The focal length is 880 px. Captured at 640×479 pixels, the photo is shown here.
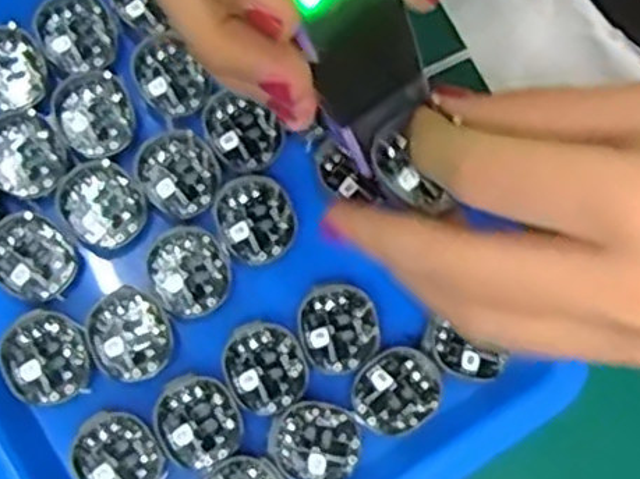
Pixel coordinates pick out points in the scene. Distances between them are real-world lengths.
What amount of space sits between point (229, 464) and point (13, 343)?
75 millimetres

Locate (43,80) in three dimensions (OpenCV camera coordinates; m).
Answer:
(-0.091, -0.053, 0.291)

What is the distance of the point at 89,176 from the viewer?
0.926 feet

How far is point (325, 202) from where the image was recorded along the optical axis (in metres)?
0.288

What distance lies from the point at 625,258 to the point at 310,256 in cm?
12.1

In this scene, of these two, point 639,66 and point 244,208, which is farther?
point 639,66

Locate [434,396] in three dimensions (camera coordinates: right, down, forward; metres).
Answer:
(0.036, 0.049, 0.276)

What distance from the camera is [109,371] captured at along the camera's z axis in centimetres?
27.0

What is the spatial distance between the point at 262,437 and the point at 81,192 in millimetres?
97

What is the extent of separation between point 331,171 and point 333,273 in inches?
1.34

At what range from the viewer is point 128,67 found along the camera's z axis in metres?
0.292

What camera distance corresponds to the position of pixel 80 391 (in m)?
0.268

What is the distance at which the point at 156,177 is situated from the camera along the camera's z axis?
0.285 m

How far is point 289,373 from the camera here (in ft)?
0.902

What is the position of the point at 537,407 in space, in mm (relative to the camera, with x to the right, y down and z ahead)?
(66, 51, 265)

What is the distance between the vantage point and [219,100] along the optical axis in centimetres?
29.1

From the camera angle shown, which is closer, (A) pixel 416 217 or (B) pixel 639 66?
(A) pixel 416 217

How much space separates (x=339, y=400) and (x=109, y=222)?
92 millimetres

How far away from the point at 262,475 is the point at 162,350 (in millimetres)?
49

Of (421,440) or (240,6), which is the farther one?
(421,440)

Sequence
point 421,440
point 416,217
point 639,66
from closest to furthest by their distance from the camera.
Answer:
point 416,217
point 421,440
point 639,66

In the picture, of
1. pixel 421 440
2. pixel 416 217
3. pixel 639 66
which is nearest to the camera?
pixel 416 217

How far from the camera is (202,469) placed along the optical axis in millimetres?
266
